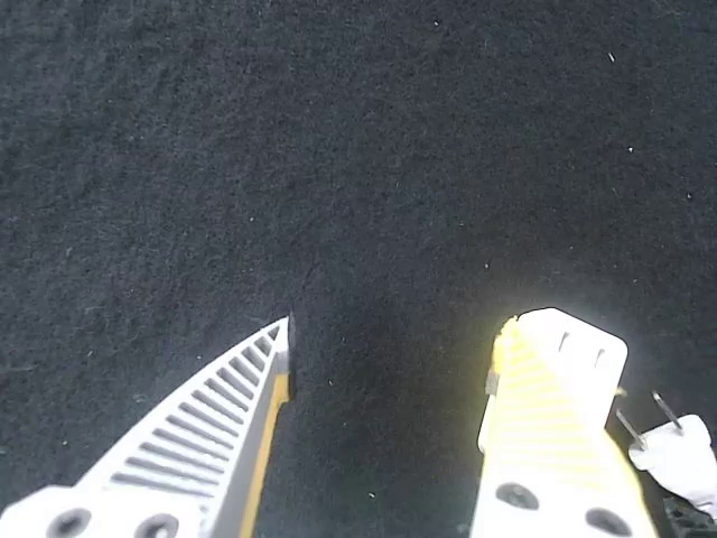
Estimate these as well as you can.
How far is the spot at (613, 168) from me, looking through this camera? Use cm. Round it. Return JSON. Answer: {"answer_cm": 19}
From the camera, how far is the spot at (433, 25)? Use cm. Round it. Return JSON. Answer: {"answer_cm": 20}
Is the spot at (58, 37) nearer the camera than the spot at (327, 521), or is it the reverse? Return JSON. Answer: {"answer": "spot at (327, 521)"}
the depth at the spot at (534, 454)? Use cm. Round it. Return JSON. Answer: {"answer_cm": 9}
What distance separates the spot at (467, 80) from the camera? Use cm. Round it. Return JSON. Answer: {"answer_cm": 20}
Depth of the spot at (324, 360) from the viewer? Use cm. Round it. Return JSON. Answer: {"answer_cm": 16}
